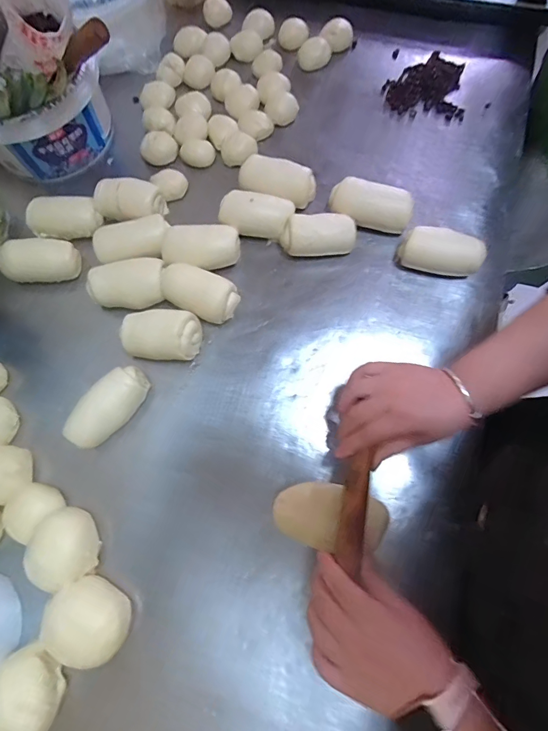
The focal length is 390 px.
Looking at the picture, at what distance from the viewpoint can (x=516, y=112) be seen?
59.0 cm

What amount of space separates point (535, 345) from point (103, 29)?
569 mm

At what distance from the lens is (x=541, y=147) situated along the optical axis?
614 millimetres

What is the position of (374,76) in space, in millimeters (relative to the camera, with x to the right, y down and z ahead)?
(156, -447, 612)

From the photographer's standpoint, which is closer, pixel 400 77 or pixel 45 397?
pixel 45 397

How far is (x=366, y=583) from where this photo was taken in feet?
1.165

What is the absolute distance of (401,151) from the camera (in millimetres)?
575

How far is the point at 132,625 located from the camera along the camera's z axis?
1.328ft

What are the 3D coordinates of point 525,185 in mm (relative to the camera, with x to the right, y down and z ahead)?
(413, -294, 646)

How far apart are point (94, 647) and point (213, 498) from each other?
6.78 inches

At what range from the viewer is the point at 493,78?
59.5cm

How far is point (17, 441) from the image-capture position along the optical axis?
471mm

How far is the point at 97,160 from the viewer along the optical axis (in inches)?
23.40

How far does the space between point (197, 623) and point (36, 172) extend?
62.5cm

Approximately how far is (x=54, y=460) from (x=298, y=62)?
68.0 cm

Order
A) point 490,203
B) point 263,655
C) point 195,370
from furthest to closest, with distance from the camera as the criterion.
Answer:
1. point 490,203
2. point 195,370
3. point 263,655

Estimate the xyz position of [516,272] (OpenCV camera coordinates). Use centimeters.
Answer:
(50.1, -19.1, 81.4)

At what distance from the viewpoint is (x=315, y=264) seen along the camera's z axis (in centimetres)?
52.0

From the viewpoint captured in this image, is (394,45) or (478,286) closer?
(478,286)

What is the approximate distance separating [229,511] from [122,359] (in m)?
0.235

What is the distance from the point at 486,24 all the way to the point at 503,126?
0.208 meters

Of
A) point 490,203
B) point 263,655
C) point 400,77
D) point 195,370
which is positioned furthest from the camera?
point 400,77
